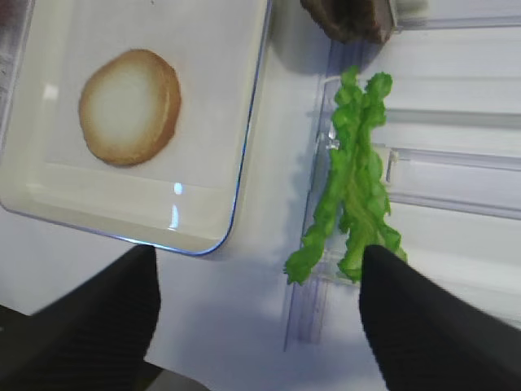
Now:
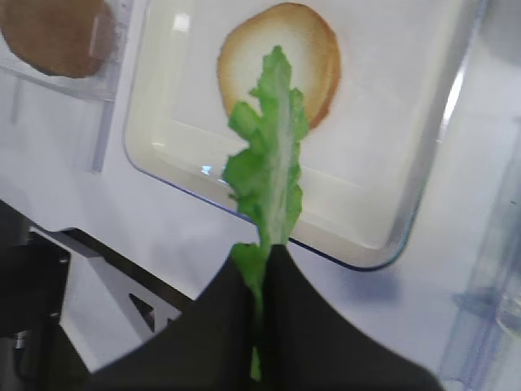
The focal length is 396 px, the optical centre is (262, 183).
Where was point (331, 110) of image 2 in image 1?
[177, 129]
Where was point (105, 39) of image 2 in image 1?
out of view
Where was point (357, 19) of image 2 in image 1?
[187, 57]
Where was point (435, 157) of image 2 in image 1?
[256, 154]
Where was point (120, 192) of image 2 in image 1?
[4, 241]
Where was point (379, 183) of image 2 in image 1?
[220, 183]
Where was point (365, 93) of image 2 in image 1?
[200, 112]
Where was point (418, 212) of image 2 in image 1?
[251, 200]
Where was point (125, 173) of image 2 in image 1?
[8, 221]
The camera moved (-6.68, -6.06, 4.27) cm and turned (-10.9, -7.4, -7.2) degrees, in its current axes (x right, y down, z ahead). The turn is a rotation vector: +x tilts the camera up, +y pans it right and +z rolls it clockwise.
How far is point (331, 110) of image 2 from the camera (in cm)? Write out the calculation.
Match in image 1: (177, 129)
Lens distortion: small
With the camera's turn undone = (177, 129) rotated by (10.9, 7.4, 7.2) degrees = (239, 44)
Shift in x = 239 - 331 = -92 px
Pixels from centre = 239 - 262 = -23 px
Depth = (focal length × move right - pixels from centre × move ahead) / shift = (396 × (-6.68) - (-23) × 4.27) / (-92) = (-2645.28 - (-98.21)) / (-92) = -2547.07 / (-92) = 27.7 cm
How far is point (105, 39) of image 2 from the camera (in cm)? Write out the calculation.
Match in image 1: out of view, so can't triangulate
Depth ≈ 37.5 cm
